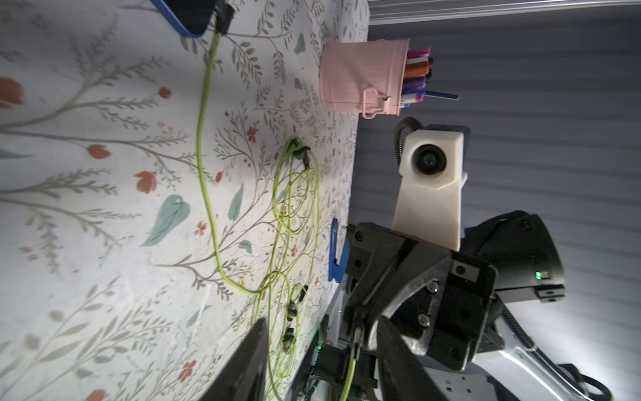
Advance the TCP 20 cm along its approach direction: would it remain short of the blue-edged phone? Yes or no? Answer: No
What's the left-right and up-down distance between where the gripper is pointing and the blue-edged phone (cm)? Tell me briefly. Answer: 7 cm left and 12 cm up.
